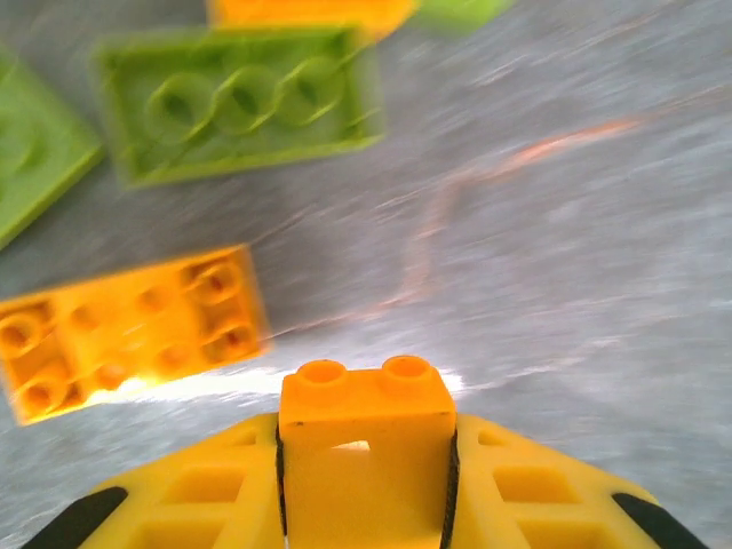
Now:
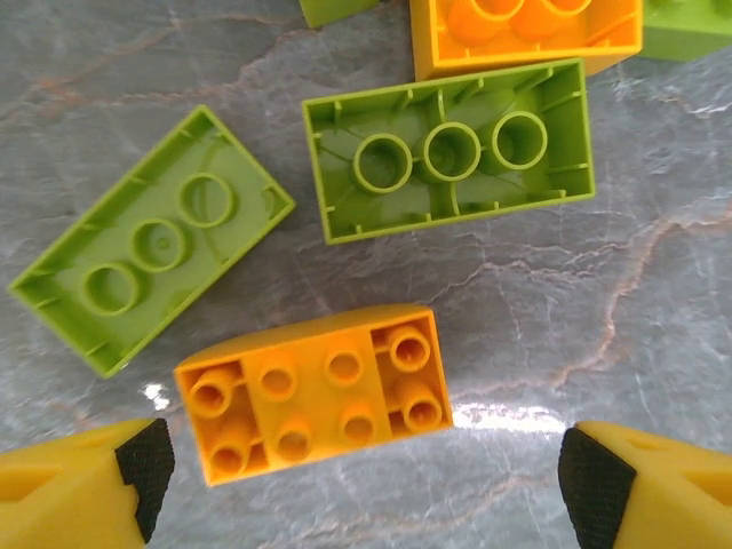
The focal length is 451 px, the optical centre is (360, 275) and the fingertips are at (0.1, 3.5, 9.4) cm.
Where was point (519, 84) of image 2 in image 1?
[306, 44]
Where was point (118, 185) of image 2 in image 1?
out of view
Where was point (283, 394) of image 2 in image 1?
[92, 331]
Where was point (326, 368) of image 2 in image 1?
[135, 303]
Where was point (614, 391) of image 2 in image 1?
[424, 321]
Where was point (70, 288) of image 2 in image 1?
out of view
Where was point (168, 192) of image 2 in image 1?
out of view
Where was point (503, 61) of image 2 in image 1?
[280, 20]
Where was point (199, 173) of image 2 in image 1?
[4, 115]
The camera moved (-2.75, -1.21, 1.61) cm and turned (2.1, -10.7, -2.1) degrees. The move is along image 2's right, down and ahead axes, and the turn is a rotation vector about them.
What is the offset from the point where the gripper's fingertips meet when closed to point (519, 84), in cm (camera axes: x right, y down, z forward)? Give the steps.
In image 1: (306, 44)
Lens distortion: small
Corrected for the turn = (306, 44) rotated by (-2.1, 10.7, 2.1) degrees = (399, 65)
Parallax in x = 399 - 519 = -120 px
Pixels from centre = 399 - 360 = 39 px
Depth = (focal length * move right - pixels from centre * move ahead) / parallax = (451 * (-2.75) - 39 * 1.61) / (-120) = (-1240.25 - 62.79) / (-120) = -1303.04 / (-120) = 10.9 cm
Right of the camera = (x - centre x) * depth / focal length = (519 - 360) * 10.9 / 451 = 3.8 cm
Down from the camera = (y - centre y) * depth / focal length = (84 - 275) * 10.9 / 451 = -4.6 cm
From the fingertips = (right, down, depth) - fingertips = (3.8, -4.6, 10.9) - (0.1, 3.5, 9.4) = (3.7, -8.1, 1.5) cm
Between the fingers? no
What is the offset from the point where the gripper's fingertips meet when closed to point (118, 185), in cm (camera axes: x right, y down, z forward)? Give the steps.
In image 1: out of view, so can't triangulate
Depth by eye ≈ 10.3 cm
Right of the camera = (x - centre x) * depth / focal length = (118 - 360) * 10.3 / 451 = -5.5 cm
Down from the camera = (y - centre y) * depth / focal length = (185 - 275) * 10.3 / 451 = -2.1 cm
From the fingertips = (right, down, depth) - fingertips = (-5.5, -2.1, 10.3) - (0.1, 3.5, 9.4) = (-5.6, -5.6, 0.9) cm
Between the fingers? no
